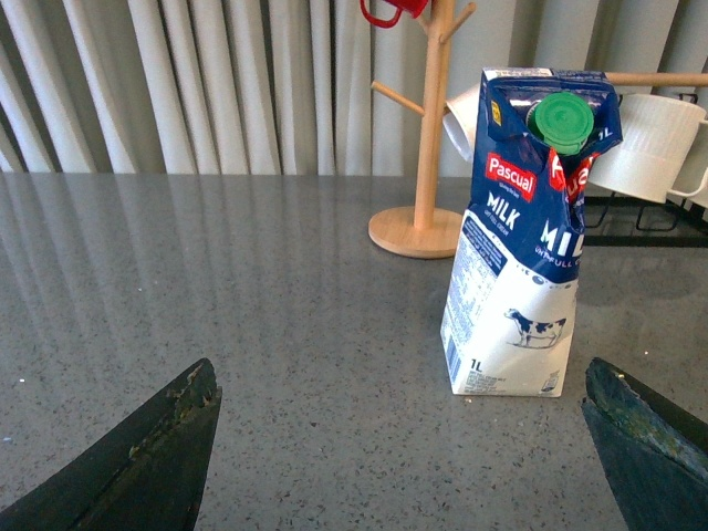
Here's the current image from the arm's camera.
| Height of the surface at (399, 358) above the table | 0.000m. |
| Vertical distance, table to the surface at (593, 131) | 0.176m. |
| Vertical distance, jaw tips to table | 0.152m. |
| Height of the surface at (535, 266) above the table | 0.112m. |
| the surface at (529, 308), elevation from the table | 0.086m. |
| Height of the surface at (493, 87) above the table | 0.193m. |
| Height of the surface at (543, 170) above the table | 0.160m. |
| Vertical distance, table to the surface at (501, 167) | 0.151m. |
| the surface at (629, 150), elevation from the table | 0.115m. |
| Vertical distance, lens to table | 0.220m. |
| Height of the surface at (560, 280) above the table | 0.108m. |
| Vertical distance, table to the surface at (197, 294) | 0.000m. |
